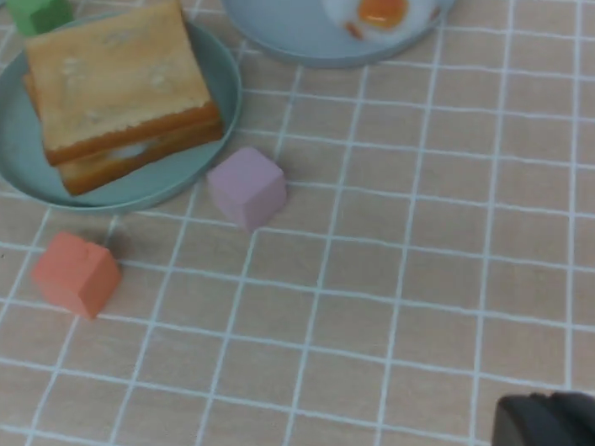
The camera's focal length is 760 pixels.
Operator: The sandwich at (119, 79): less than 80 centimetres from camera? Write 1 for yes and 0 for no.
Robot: 1
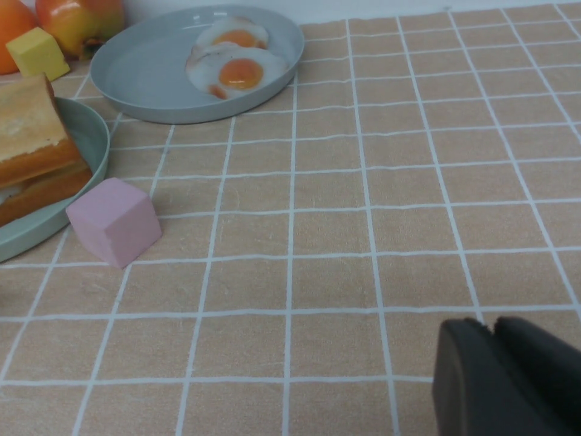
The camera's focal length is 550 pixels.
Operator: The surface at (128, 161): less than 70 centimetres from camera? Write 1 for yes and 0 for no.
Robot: 1
